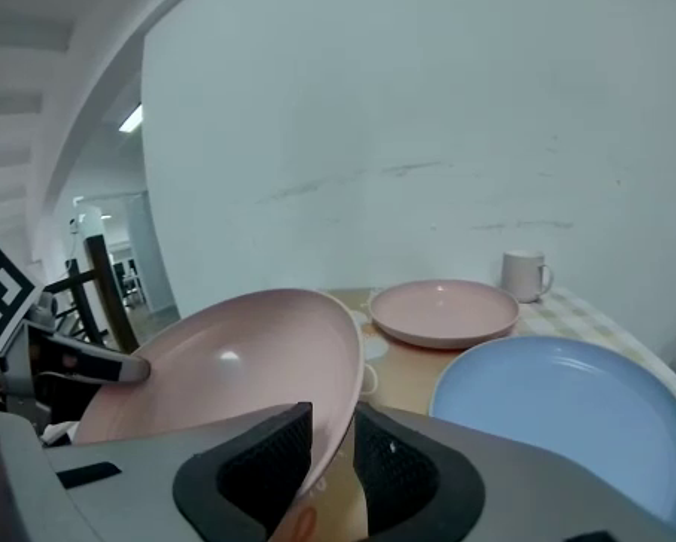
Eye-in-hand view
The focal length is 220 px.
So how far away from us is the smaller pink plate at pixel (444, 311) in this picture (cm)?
38.2
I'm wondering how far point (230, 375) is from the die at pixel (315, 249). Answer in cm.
no die in this image
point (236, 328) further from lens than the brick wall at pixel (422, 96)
not visible
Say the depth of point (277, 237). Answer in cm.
64.4
